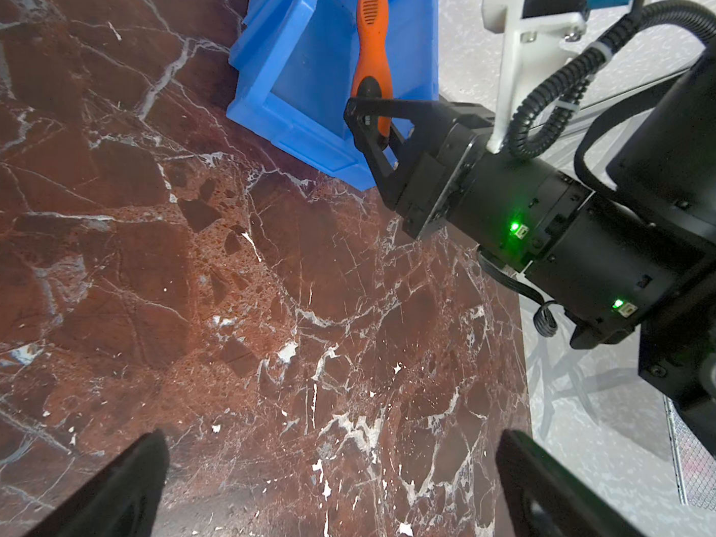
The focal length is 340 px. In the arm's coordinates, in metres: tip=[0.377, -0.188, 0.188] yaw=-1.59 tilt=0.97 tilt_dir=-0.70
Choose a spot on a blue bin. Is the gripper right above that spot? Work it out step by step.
Blue bin: at (288, 114)
Spot straight below the gripper: (141, 391)
Offset right in the image ≈ 0.062 m
Offset up in the image ≈ 0.185 m
Image right, in the arm's axes = (cos(yaw), sin(yaw)) = (cos(-1.59), sin(-1.59)) = (-0.019, -1.000)
Image up, in the arm's axes = (-sin(yaw), cos(yaw)) = (1.000, -0.019)
Move = offset right × image right + offset up × image up = 0.062 × (-0.019, -1.000) + 0.185 × (1.000, -0.019) = (0.184, -0.066) m
Target = tip + move = (0.377, -0.188) + (0.184, -0.066) = (0.561, -0.254) m
Distance to move = √(0.184² + (-0.066)²) = 0.195 m
Lined up (within 0.02 m)? 0.195 ≥ 0.02, so no
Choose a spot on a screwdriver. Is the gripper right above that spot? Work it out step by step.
Screwdriver: at (372, 4)
Spot straight below the gripper: (141, 391)
Offset right in the image ≈ 0.078 m
Offset up in the image ≈ 0.236 m
Image right, in the arm's axes = (cos(yaw), sin(yaw)) = (cos(-1.59), sin(-1.59)) = (-0.019, -1.000)
Image up, in the arm's axes = (-sin(yaw), cos(yaw)) = (1.000, -0.019)
Move = offset right × image right + offset up × image up = 0.078 × (-0.019, -1.000) + 0.236 × (1.000, -0.019) = (0.235, -0.082) m
Target = tip + move = (0.377, -0.188) + (0.235, -0.082) = (0.612, -0.270) m
Distance to move = √(0.235² + (-0.082)²) = 0.249 m
Lined up (within 0.02 m)? 0.249 ≥ 0.02, so no
